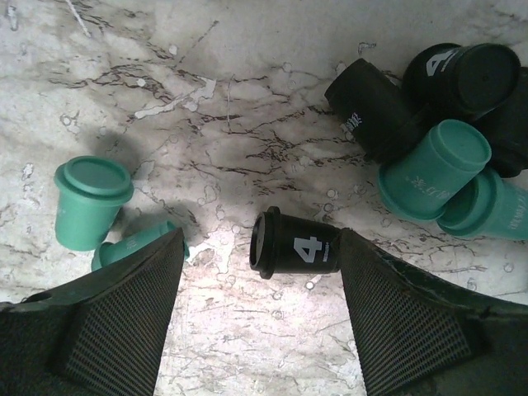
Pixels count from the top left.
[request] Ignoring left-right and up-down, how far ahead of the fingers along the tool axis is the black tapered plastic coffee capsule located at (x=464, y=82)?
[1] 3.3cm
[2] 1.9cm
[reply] 1
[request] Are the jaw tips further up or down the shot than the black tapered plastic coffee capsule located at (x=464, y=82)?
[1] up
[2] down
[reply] 2
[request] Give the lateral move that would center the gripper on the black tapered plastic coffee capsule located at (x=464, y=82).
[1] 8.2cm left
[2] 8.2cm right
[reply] 2
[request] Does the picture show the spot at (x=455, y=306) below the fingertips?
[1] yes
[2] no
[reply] 1
